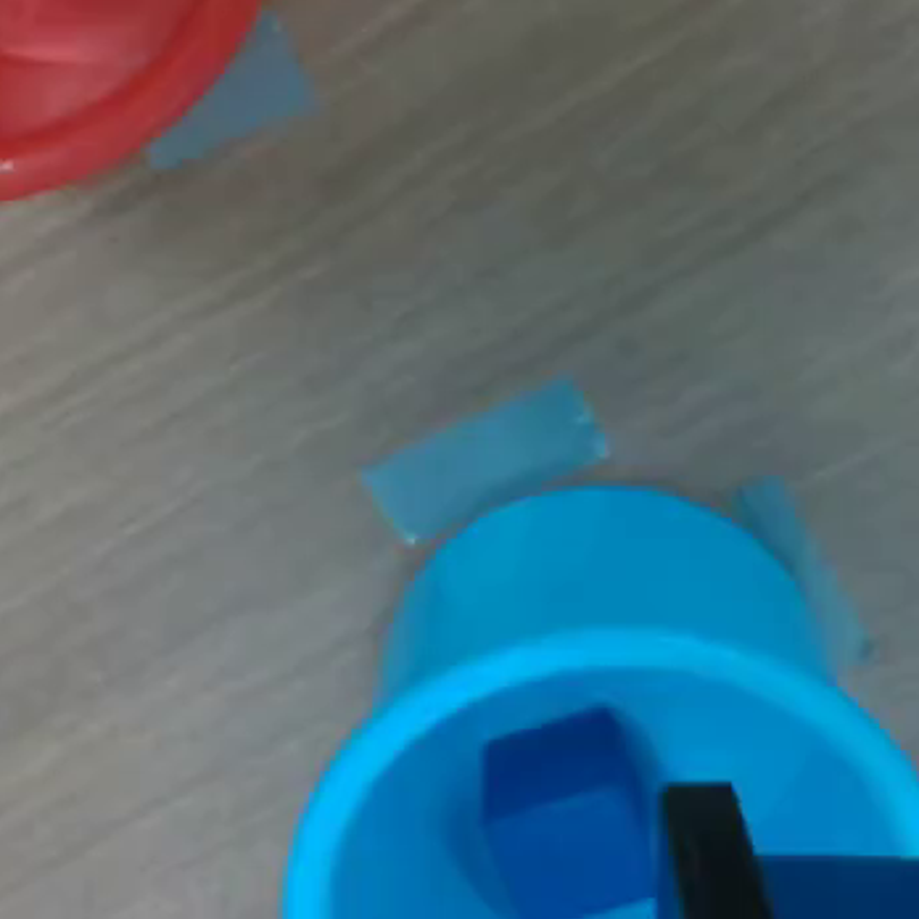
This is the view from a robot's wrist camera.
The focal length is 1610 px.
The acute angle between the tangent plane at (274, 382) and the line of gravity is 90 deg.
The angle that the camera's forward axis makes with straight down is 23 deg.
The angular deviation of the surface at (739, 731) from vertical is 71 deg.
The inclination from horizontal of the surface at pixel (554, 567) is 83 deg.
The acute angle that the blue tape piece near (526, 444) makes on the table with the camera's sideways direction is 27 deg.
